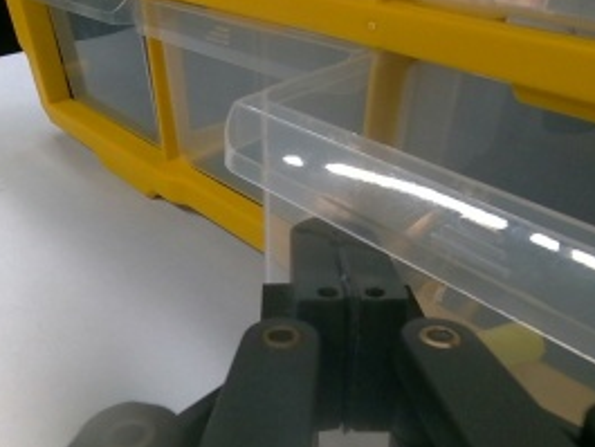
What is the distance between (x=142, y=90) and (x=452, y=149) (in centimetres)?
17.2

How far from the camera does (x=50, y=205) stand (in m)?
0.261

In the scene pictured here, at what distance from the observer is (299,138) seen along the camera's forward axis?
0.282 ft

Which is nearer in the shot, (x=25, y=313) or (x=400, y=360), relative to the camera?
(x=400, y=360)

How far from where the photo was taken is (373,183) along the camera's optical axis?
0.081 metres

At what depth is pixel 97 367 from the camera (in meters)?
0.176

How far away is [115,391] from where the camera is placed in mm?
168

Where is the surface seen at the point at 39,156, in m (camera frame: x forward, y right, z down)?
(0.305, -0.164, -0.043)

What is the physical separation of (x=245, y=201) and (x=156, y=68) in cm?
7.4

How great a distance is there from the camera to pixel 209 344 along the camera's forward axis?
0.185 m

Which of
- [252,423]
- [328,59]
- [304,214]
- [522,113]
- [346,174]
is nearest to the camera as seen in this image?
[252,423]

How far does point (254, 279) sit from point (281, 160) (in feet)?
0.424

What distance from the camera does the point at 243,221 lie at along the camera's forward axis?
0.218 m

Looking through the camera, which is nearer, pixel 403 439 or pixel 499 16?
pixel 403 439

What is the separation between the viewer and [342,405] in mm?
82

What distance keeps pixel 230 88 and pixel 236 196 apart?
0.049m

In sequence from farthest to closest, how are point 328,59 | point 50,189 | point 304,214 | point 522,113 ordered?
point 50,189 → point 328,59 → point 522,113 → point 304,214

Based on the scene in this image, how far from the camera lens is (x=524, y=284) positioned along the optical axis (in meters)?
0.072

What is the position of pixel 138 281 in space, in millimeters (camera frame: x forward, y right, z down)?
(213, -70, 26)

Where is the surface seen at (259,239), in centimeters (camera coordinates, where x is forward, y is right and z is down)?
(21.4, -1.7, 0.7)

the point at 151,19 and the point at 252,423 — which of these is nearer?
the point at 252,423

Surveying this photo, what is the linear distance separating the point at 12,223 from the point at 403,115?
0.206 m

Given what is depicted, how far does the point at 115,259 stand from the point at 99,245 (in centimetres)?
1.5
